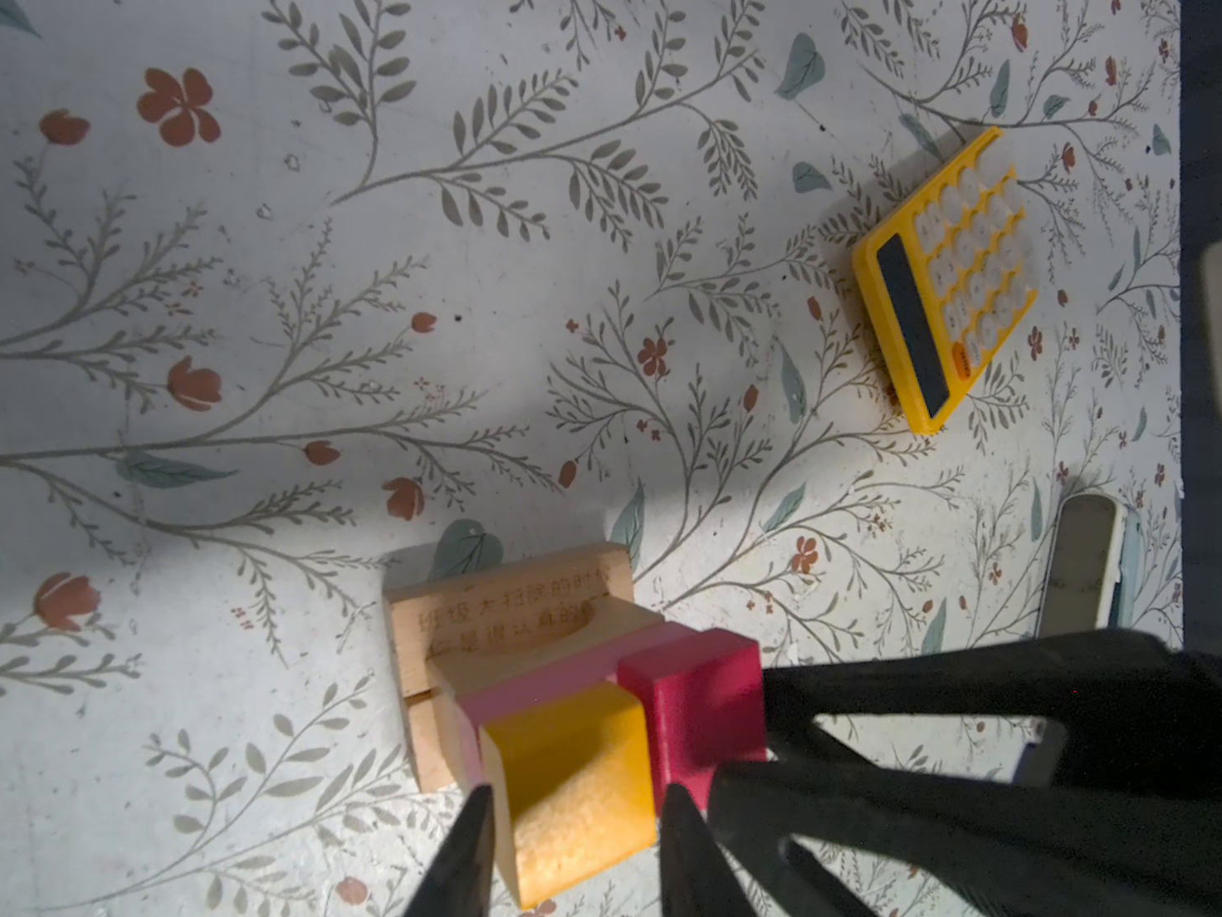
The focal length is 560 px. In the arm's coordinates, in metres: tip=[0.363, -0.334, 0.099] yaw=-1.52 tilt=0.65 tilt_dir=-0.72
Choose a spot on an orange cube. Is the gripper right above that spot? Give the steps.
Orange cube: pixel (563, 752)
Spot straight below the gripper: (547, 795)
Error right in the image ≈ 0.003 m
Error up in the image ≈ 0.007 m
Image right, in the arm's axes = (cos(yaw), sin(yaw)) = (cos(-1.52), sin(-1.52)) = (0.051, -0.999)
Image up, in the arm's axes = (-sin(yaw), cos(yaw)) = (0.999, 0.051)
Move = error right × image right + error up × image up = 0.003 × (0.051, -0.999) + 0.007 × (0.999, 0.051) = (0.007, -0.003) m
Goal = tip + move = (0.363, -0.334) + (0.007, -0.003) = (0.370, -0.337) m
Length of the move = √(0.007² + (-0.003)²) = 0.008 m
Lined up (within 0.02 m)? 0.008 < 0.02, so yes
